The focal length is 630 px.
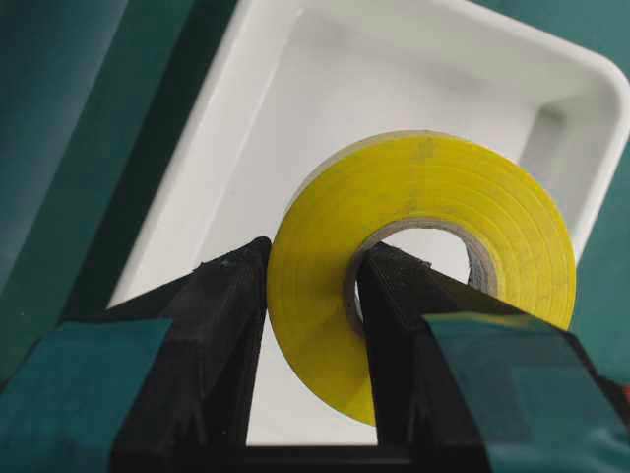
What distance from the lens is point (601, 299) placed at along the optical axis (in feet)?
1.24

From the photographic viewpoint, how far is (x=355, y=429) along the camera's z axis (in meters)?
0.38

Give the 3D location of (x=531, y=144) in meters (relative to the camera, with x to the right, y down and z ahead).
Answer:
(0.138, -0.053, 0.383)

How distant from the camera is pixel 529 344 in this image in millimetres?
87

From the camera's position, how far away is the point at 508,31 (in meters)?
0.34

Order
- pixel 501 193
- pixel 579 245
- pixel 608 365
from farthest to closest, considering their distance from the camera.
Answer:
1. pixel 608 365
2. pixel 579 245
3. pixel 501 193

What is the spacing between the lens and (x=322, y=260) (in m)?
0.14

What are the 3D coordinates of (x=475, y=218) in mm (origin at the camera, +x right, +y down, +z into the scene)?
(37, -3, 136)

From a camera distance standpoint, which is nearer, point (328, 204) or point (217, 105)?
point (328, 204)

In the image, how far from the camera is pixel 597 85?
1.120ft

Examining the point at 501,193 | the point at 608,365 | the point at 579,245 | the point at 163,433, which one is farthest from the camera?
the point at 608,365

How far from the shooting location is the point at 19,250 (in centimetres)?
38.4

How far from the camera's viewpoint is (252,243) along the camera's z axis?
0.525 ft

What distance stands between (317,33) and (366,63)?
0.04 m

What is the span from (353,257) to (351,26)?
0.909ft

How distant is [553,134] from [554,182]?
0.03m

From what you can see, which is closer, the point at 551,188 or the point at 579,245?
the point at 579,245

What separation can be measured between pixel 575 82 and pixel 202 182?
218 millimetres

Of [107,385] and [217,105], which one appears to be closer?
[107,385]

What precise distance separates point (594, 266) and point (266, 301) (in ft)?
0.95

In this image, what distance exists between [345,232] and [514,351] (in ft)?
0.20

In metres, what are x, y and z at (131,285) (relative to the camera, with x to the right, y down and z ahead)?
(-0.095, 0.029, 0.340)

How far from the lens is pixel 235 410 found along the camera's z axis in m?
0.13
